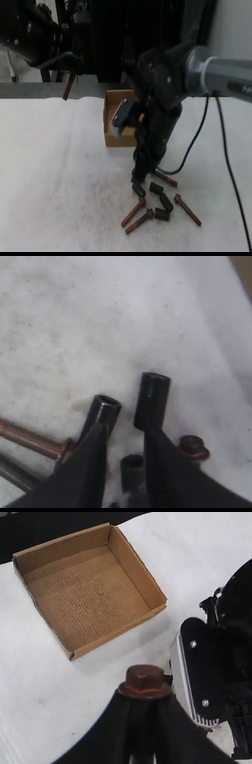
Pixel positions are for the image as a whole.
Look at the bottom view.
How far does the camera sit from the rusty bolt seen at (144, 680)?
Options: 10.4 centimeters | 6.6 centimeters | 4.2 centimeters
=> 10.4 centimeters
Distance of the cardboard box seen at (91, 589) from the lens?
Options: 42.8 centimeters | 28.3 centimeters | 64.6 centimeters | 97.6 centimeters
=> 42.8 centimeters
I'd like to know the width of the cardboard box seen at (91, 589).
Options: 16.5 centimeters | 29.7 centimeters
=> 16.5 centimeters
